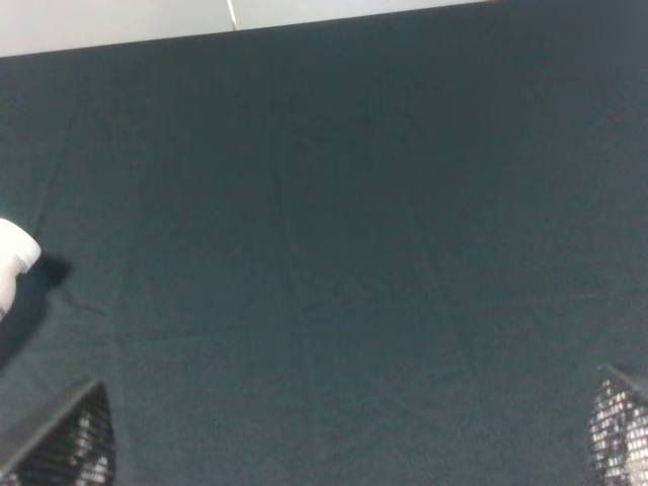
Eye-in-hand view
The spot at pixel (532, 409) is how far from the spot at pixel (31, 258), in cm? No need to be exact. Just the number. 35
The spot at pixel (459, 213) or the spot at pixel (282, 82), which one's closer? spot at pixel (459, 213)
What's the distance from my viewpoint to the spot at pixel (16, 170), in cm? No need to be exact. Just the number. 54
